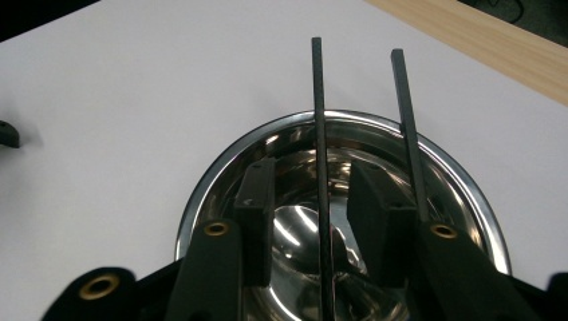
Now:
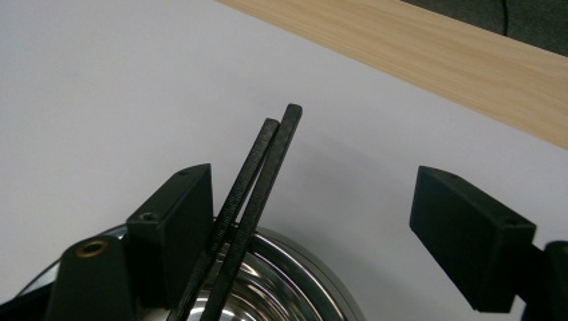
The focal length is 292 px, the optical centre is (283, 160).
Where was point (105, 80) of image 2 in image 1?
[267, 38]
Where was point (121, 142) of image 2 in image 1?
[275, 81]
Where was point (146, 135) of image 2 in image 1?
[296, 81]
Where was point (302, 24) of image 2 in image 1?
[426, 32]
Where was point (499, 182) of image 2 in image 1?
out of view
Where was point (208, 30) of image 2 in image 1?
[353, 18]
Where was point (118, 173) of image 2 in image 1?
[271, 101]
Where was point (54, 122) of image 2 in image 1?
[226, 59]
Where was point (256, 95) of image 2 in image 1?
[388, 71]
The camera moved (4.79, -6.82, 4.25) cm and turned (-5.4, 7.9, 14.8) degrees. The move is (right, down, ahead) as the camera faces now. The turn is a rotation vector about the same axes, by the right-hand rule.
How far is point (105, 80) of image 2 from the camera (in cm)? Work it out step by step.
Same point in image 1: (267, 38)
Lens distortion: small
With the camera's turn undone = (267, 38) rotated by (5.4, -7.9, -14.8) degrees = (188, 15)
Shift in x = 188 - 105 = 83 px
Pixels from centre = 188 - 283 = -95 px
Depth = (focal length × move right - pixels from centre × move ahead) / shift = (292 × 4.79 - (-95) × 4.25) / 83 = (1398.68 - (-403.75)) / 83 = 1802.43 / 83 = 21.7 cm
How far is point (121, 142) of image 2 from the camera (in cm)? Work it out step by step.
Same point in image 1: (275, 81)
Lens distortion: small
With the camera's turn undone = (275, 81) rotated by (5.4, -7.9, -14.8) degrees = (209, 59)
Shift in x = 209 - 121 = 88 px
Pixels from centre = 209 - 283 = -74 px
Depth = (focal length × move right - pixels from centre × move ahead) / shift = (292 × 4.79 - (-74) × 4.25) / 88 = (1398.68 - (-314.5)) / 88 = 1713.18 / 88 = 19.5 cm
